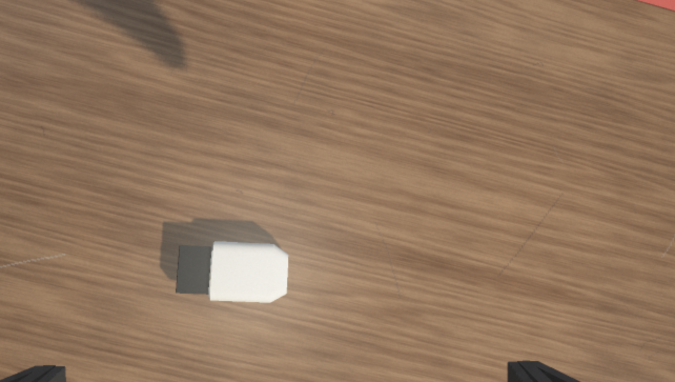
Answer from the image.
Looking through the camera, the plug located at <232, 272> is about 9.5 inches away.
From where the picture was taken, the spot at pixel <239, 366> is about 9.9 inches away.
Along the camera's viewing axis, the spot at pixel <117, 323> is 9.8 inches out.
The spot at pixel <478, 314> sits 10.5 inches from the camera.
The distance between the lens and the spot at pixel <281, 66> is 10.7 inches.
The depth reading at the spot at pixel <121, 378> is 9.7 inches.
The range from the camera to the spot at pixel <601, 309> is 10.7 inches.
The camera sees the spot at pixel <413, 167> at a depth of 10.7 inches.
